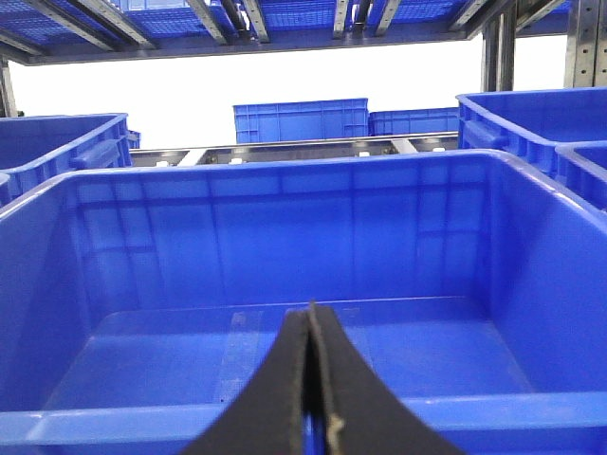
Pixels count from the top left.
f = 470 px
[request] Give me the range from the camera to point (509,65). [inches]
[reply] 75.2 inches.
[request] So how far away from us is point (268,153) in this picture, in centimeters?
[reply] 114.8 centimeters.
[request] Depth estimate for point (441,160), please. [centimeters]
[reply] 44.8 centimeters.
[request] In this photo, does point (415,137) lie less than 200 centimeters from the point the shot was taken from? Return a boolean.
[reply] True
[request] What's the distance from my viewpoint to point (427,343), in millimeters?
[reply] 442 millimeters.
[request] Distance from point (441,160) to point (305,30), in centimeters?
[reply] 180.4 centimeters.
